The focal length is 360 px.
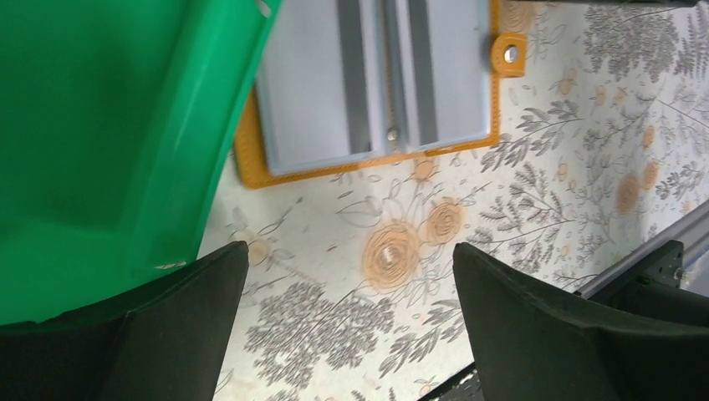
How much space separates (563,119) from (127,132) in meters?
0.27

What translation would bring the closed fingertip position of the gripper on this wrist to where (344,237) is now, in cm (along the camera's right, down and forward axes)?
(-0.4, -0.1, 3.9)

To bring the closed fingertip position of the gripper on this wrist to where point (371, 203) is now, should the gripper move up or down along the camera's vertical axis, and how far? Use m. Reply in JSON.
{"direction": "up", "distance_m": 0.019}

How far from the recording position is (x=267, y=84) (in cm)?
14.6

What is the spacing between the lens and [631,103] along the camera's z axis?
0.992 feet

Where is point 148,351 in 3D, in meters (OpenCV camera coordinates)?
(-0.046, 0.032, 0.078)

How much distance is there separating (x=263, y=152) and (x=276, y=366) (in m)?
0.11

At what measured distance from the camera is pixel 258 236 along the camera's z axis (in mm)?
166

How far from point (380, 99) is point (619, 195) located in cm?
27.2

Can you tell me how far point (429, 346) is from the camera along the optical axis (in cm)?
23.3

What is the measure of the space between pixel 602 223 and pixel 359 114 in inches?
10.42

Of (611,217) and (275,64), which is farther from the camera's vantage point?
(611,217)

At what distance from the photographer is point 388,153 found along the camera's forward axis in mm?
184

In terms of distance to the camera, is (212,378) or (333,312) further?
(333,312)

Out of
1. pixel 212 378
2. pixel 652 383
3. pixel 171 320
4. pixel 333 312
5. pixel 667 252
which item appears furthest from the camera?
pixel 667 252

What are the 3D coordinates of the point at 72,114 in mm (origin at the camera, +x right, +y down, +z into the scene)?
(-95, -30, 119)

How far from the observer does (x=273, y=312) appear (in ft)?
0.58

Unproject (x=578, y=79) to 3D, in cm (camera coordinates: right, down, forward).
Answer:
(16.4, -9.2, 26.2)

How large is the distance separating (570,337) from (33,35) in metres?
0.17

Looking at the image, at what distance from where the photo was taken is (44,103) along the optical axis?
0.380 feet

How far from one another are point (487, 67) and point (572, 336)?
0.17 meters

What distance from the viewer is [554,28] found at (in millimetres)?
240

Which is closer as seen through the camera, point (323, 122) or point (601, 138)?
point (323, 122)

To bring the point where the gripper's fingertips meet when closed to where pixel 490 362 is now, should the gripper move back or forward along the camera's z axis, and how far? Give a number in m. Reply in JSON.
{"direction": "back", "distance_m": 0.039}

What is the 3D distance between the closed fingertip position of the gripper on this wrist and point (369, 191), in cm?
4.9

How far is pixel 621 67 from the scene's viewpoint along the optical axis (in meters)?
0.29

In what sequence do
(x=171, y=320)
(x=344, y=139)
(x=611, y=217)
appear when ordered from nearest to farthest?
(x=171, y=320) → (x=344, y=139) → (x=611, y=217)
